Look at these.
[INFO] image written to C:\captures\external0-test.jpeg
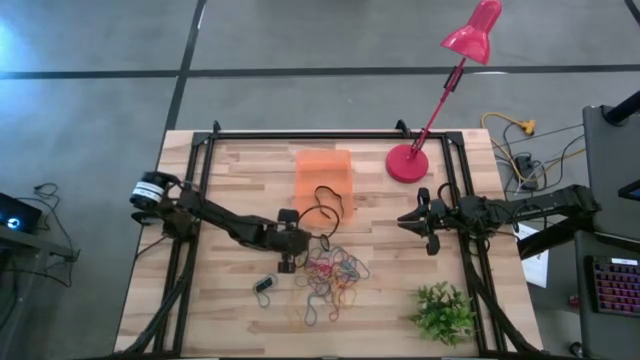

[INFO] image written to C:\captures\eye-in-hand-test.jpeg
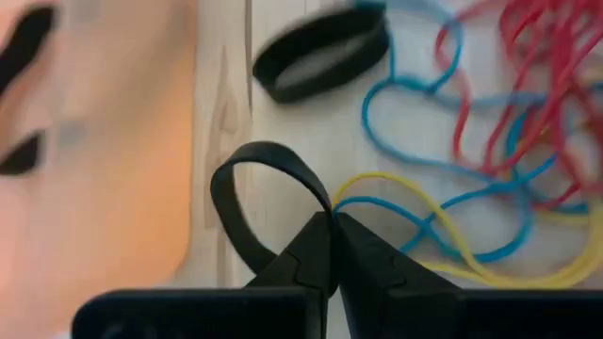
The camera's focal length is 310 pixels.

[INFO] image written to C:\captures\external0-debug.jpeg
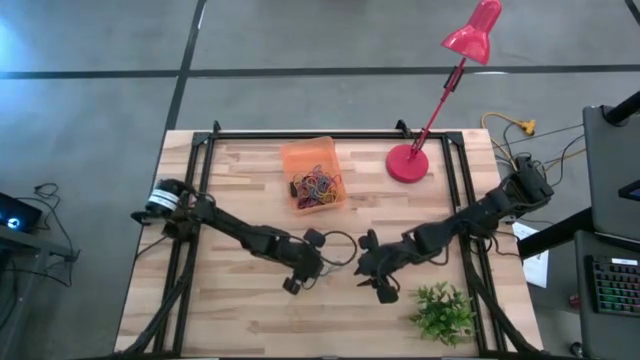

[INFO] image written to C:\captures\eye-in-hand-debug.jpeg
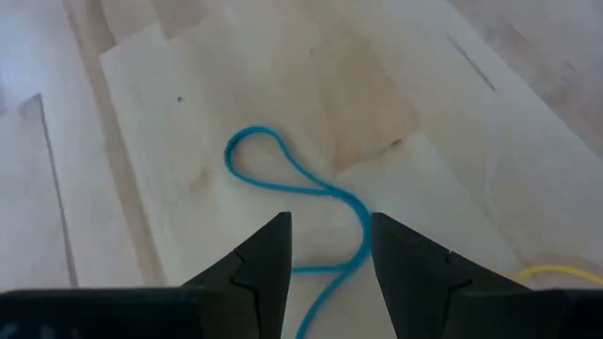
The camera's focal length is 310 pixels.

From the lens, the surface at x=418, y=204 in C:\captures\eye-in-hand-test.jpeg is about 11 cm away.
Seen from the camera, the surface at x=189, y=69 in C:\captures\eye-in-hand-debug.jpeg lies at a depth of 16 cm.
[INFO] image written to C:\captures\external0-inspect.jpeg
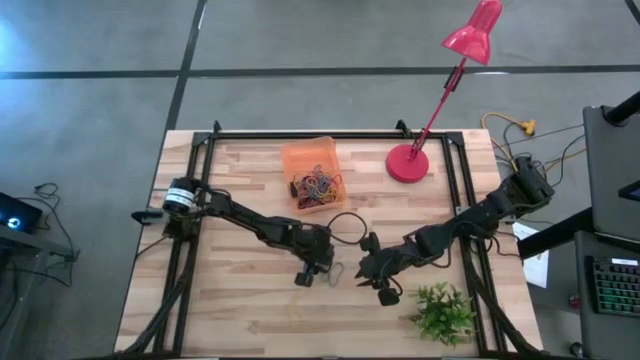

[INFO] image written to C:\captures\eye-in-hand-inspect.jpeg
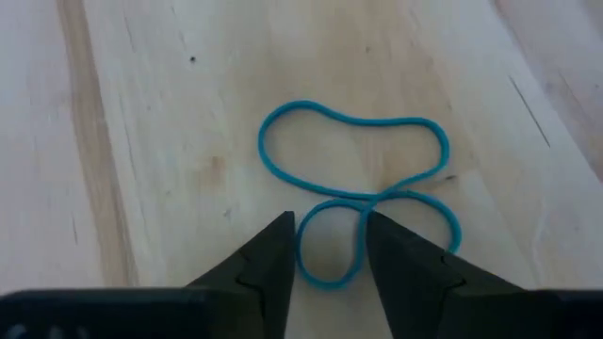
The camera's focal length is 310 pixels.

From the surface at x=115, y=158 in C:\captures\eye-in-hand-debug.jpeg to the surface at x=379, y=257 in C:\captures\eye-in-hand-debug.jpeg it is 14 cm.
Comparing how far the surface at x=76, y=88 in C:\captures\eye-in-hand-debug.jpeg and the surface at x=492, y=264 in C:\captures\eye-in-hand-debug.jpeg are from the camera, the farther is the surface at x=76, y=88 in C:\captures\eye-in-hand-debug.jpeg.
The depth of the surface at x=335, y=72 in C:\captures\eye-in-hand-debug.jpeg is 14 cm.
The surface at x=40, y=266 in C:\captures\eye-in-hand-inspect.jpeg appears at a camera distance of 11 cm.
